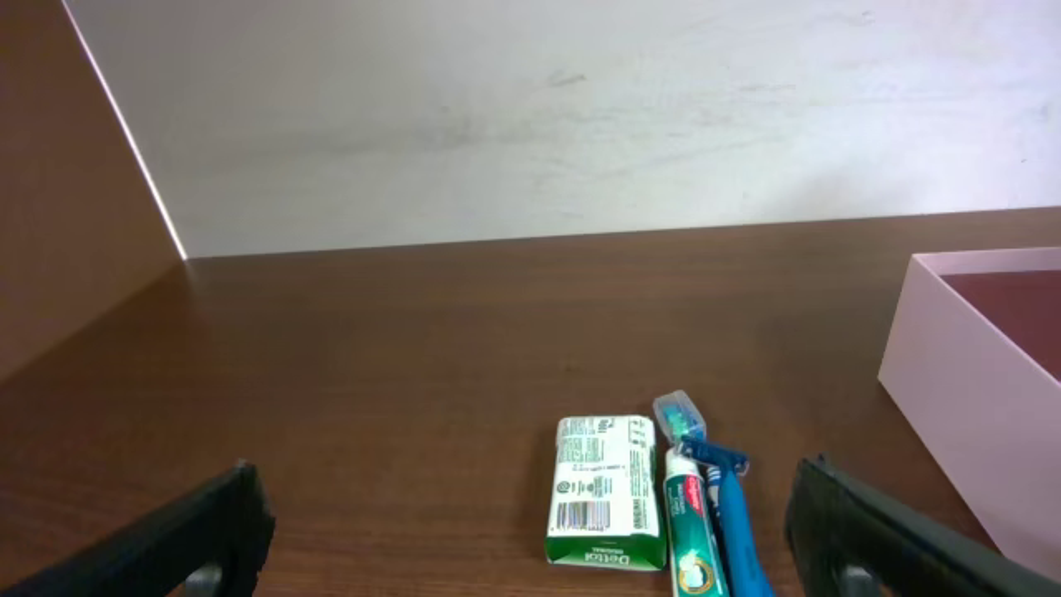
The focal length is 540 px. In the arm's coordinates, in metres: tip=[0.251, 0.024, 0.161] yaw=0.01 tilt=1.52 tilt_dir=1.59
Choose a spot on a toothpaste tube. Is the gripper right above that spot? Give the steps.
Toothpaste tube: pixel (702, 563)
Where the gripper would land: below the picture
Offset right in the picture ≈ 0.062 m
Offset up in the picture ≈ 0.087 m
Picture right, in the arm's axes = (cos(yaw), sin(yaw)) = (cos(0.01), sin(0.01)) = (1.000, 0.010)
Picture up, in the arm's axes = (-sin(yaw), cos(yaw)) = (-0.010, 1.000)
Move = offset right × picture right + offset up × picture up = 0.062 × (1.000, 0.010) + 0.087 × (-0.010, 1.000) = (0.061, 0.088) m
Target = tip + move = (0.251, 0.024) + (0.061, 0.088) = (0.312, 0.112) m
Distance to move = √(0.061² + 0.088²) = 0.107 m
Lined up (within 0.02 m)? 0.107 ≥ 0.02, so no
